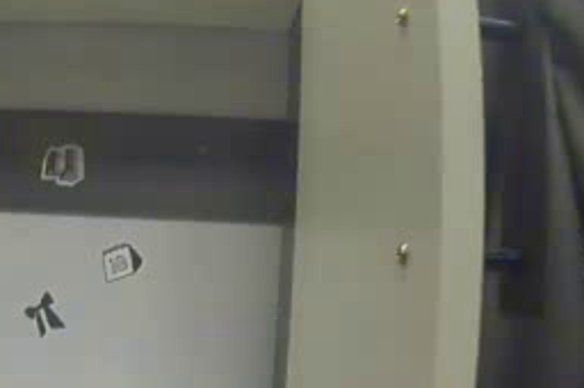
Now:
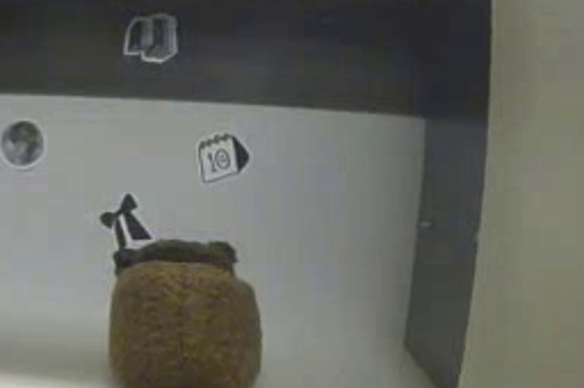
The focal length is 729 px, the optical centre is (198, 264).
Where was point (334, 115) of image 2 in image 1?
[210, 226]
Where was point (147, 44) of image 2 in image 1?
[60, 170]
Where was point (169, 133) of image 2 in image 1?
[79, 242]
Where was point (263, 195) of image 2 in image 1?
[153, 290]
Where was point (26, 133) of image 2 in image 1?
out of view
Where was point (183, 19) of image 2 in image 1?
[89, 149]
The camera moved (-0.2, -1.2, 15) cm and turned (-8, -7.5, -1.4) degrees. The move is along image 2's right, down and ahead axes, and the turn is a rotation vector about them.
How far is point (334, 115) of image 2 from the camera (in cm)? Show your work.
Same point in image 1: (210, 226)
Lens distortion: too large to triangulate
Depth ~ 55.9 cm
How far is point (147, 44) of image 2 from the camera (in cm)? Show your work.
Same point in image 1: (60, 170)
Lens distortion: too large to triangulate
Depth ~ 56.6 cm
